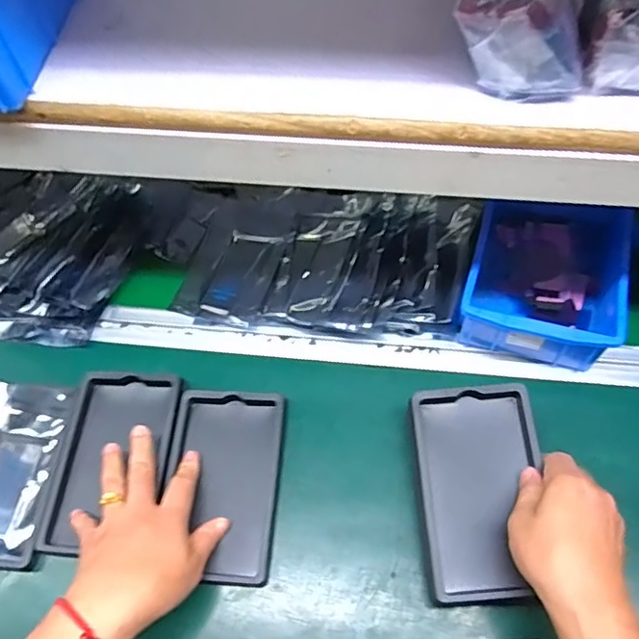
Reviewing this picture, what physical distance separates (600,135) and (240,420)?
1.126ft

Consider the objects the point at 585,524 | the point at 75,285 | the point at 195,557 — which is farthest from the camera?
the point at 75,285

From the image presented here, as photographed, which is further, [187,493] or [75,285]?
[75,285]

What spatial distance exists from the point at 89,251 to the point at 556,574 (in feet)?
1.622

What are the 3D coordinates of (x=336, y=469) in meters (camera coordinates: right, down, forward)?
(0.015, 0.131, 0.479)

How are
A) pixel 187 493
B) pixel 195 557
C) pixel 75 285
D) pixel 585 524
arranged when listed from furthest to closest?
pixel 75 285
pixel 187 493
pixel 195 557
pixel 585 524

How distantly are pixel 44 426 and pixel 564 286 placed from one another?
496 millimetres

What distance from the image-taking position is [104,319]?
0.571m

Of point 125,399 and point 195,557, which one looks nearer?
point 195,557

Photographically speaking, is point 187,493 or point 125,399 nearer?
point 187,493

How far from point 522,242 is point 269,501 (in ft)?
1.169

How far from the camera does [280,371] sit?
0.543 m

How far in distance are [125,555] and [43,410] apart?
0.616 feet

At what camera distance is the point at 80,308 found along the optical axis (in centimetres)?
55.5

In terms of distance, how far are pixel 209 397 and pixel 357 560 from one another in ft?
0.624

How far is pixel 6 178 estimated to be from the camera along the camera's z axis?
0.640 meters

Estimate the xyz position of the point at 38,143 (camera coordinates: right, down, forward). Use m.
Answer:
(-0.189, -0.115, 0.411)

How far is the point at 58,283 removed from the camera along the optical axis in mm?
565

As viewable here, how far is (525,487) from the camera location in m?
0.403

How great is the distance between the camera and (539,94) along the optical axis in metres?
0.360

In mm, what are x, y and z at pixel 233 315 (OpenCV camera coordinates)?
(-83, -1, 560)

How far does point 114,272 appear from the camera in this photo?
1.889 feet

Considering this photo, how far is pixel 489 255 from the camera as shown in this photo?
58.0cm
